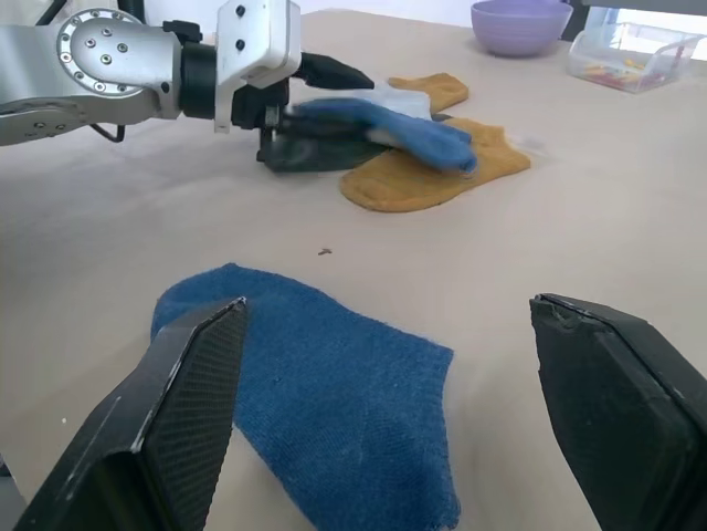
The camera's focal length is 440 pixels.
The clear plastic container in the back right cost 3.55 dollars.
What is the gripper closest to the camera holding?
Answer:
Nothing, its jaws are open
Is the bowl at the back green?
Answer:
No, it's purple.
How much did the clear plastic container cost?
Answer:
The clear plastic container cost 3.55 dollars.
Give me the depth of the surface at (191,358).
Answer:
71 millimetres.
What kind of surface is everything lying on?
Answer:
A plain beige tabletop
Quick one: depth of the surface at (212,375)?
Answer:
79 millimetres.
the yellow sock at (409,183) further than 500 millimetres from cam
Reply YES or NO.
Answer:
NO.
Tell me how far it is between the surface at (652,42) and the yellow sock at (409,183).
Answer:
394 millimetres.
